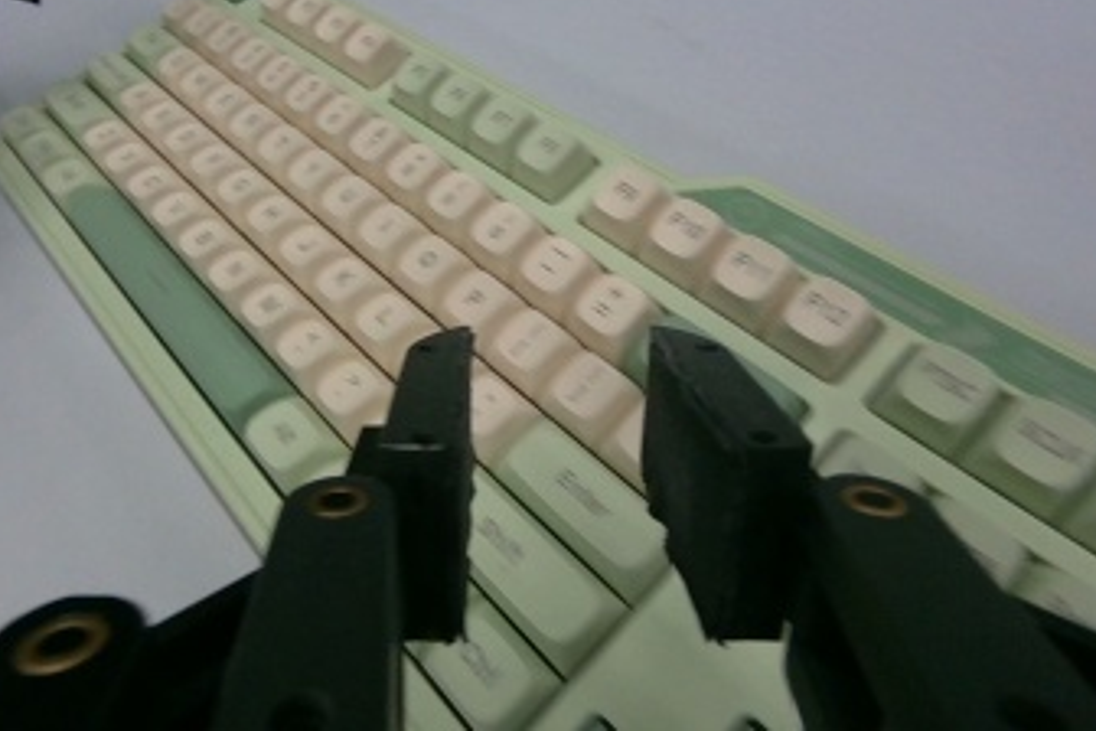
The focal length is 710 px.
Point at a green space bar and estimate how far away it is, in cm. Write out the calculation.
Pixel: (236, 380)
Edges: (147, 323), (197, 281)
Size in the image = √((197 - 147)² + (323 - 281)²) = 65 px
True size ≈ 1.8 cm
Depth = focal length · true size / size in the image = 710 · 1.8 / 65 = 19.7 cm
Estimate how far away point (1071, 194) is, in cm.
20.5
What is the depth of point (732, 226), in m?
0.179
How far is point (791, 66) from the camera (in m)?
0.255
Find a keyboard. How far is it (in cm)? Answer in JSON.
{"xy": [298, 197], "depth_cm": 21.7}
